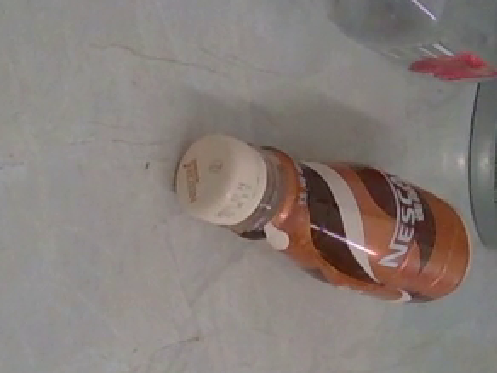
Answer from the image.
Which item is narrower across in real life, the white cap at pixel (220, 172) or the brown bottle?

the white cap

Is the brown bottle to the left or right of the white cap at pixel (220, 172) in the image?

right

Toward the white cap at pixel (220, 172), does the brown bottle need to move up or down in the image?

up

